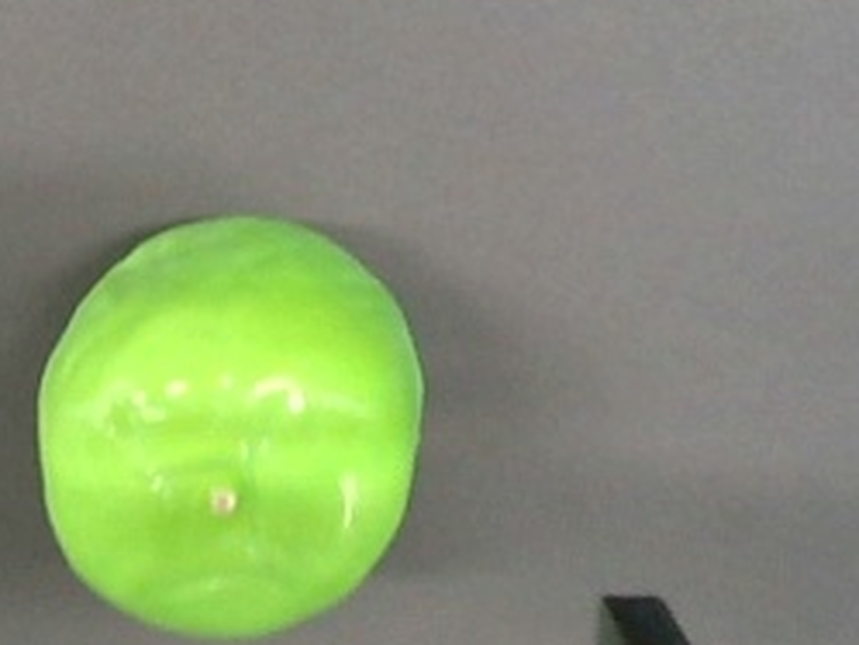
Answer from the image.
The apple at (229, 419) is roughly 7 cm across.
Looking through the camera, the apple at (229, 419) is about 24 cm away.
